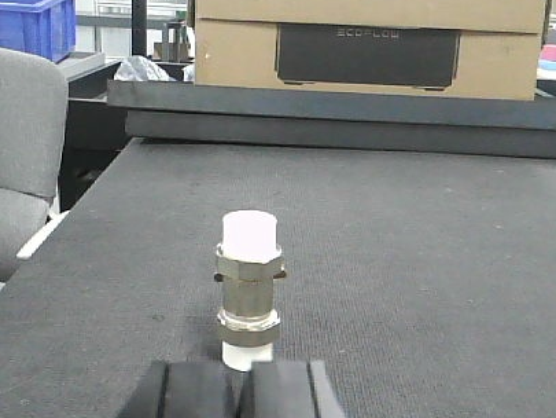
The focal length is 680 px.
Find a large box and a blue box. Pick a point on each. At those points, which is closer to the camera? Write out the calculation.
Large box: at (387, 8), depth ≈ 91.8 cm
Blue box: at (30, 19), depth ≈ 150.7 cm
Compare the depths: 91.8 < 150.7
Closer to the camera: large box
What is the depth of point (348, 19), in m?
0.925
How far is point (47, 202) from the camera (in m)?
1.208
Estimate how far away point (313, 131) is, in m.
0.957
